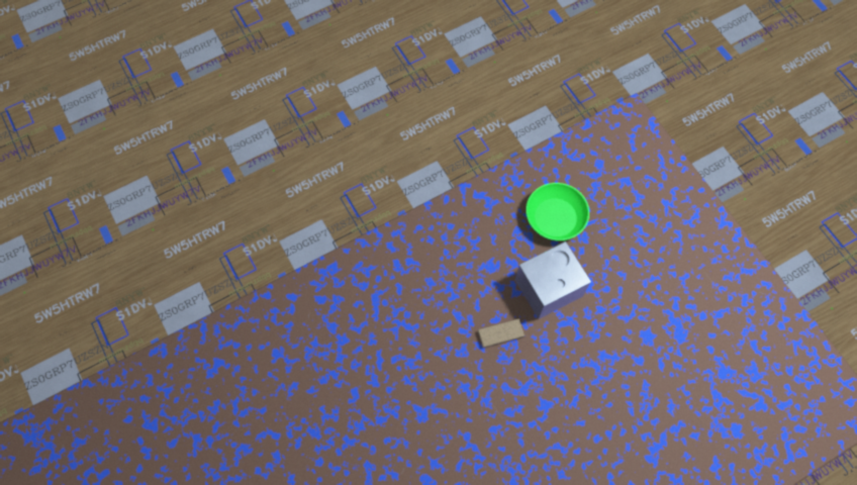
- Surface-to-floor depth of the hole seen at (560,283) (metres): 0.004 m
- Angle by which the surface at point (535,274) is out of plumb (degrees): 90 deg
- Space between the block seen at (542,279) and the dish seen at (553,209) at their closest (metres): 0.015 m
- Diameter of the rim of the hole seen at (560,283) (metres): 0.012 m
